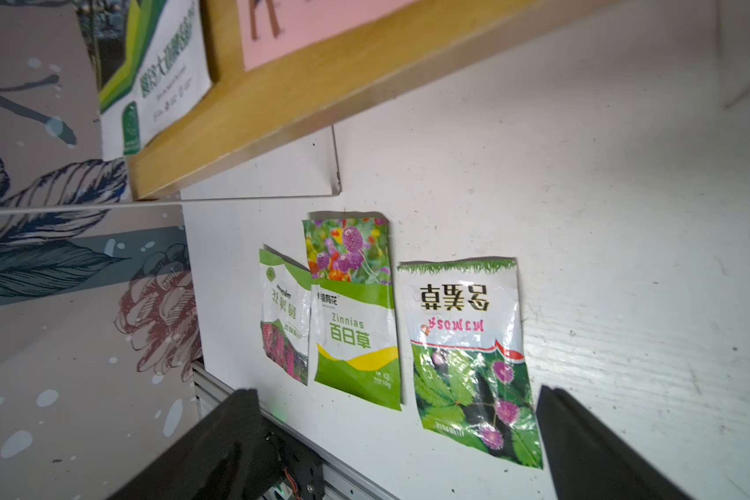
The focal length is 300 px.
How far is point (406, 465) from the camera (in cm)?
30.1
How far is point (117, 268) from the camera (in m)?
0.540
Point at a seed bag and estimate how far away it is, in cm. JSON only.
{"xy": [458, 298], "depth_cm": 24.0}
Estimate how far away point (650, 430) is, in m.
0.179
